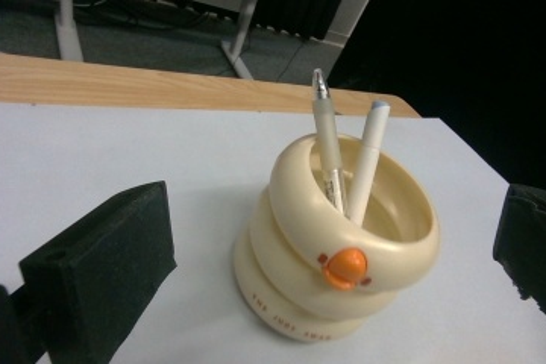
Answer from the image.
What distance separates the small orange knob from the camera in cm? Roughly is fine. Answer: 15
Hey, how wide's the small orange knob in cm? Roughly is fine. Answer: 2
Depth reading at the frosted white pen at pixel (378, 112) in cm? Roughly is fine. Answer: 19
